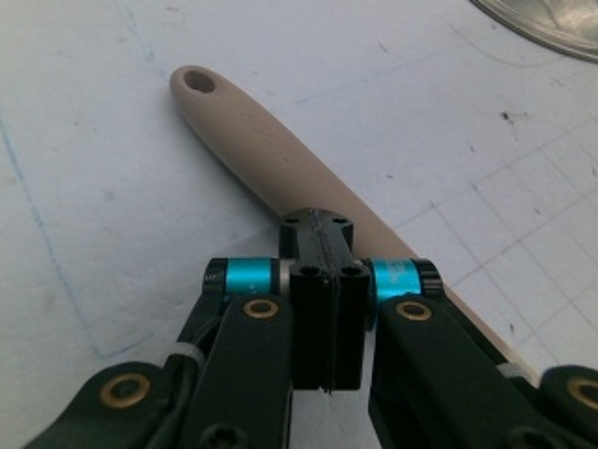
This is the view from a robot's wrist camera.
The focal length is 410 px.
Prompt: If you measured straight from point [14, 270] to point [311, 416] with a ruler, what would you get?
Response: 8cm.

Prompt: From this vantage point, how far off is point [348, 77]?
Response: 16cm.

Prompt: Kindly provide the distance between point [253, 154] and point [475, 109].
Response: 10cm.

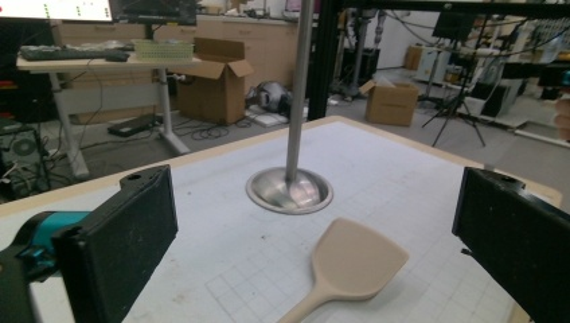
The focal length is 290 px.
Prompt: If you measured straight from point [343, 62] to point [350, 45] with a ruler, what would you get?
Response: 25cm.

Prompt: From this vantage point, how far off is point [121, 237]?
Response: 6cm.

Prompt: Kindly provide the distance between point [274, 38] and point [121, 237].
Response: 332cm.

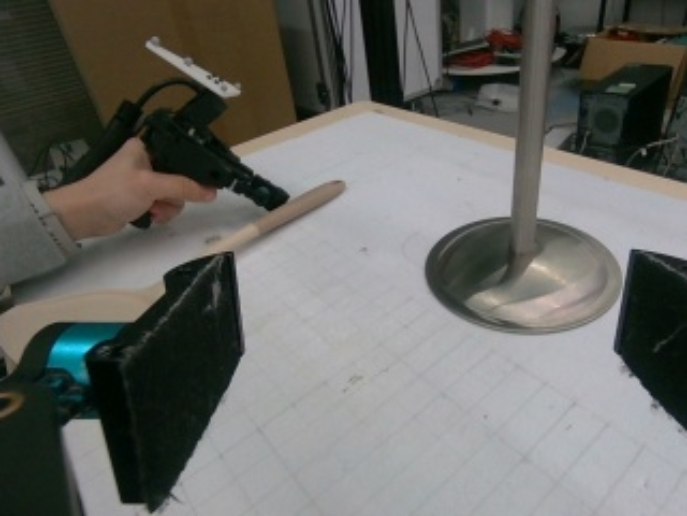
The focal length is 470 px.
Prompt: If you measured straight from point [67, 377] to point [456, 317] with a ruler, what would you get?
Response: 29cm.

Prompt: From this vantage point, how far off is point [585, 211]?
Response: 41cm.

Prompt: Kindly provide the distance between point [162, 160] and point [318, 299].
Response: 19cm.

